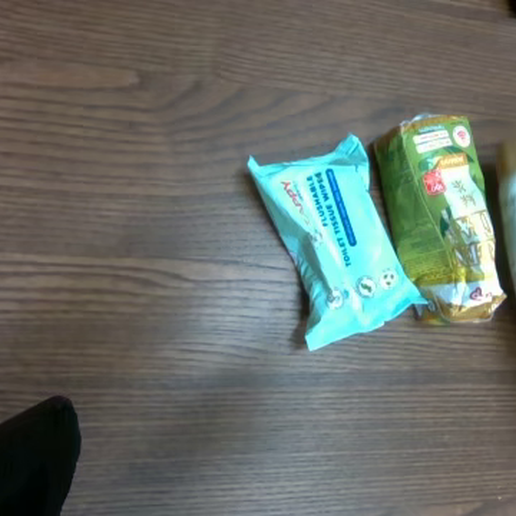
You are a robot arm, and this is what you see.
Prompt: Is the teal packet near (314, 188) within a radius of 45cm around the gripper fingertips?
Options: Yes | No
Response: Yes

